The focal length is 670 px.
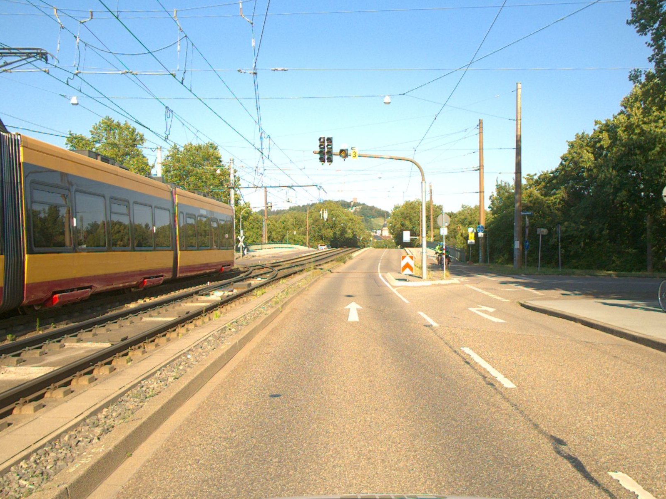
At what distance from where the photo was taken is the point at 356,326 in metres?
13.0

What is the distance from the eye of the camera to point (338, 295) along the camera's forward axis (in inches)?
859

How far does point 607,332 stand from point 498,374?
4994mm

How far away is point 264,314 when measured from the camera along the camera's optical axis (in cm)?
1380

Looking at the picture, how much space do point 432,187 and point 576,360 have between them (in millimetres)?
19607

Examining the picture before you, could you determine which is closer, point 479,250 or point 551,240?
point 551,240

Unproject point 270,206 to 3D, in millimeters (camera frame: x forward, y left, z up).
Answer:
(76773, 7056, 4705)

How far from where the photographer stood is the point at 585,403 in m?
6.57

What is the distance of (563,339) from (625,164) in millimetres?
34844

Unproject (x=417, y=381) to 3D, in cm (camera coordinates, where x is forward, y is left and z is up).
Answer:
(766, -97, -145)

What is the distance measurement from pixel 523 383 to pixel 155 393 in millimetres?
4073

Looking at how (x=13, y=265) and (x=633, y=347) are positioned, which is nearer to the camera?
(x=633, y=347)

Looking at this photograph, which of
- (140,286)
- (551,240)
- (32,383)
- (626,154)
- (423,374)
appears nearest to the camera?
(32,383)

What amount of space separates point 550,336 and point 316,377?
17.8ft

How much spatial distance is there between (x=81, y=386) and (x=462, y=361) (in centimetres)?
478

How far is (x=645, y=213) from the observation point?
42.8 meters

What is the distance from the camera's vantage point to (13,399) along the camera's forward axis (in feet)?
20.8

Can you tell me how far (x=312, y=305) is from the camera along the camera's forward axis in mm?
17800

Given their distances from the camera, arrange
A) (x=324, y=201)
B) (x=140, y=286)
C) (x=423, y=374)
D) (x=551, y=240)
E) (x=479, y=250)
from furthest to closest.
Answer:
(x=324, y=201) → (x=479, y=250) → (x=551, y=240) → (x=140, y=286) → (x=423, y=374)

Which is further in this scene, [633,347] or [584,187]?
[584,187]

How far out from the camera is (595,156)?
46394 millimetres

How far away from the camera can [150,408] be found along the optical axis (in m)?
5.87

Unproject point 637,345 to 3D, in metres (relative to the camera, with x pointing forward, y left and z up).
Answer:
(10.51, -4.84, -1.46)
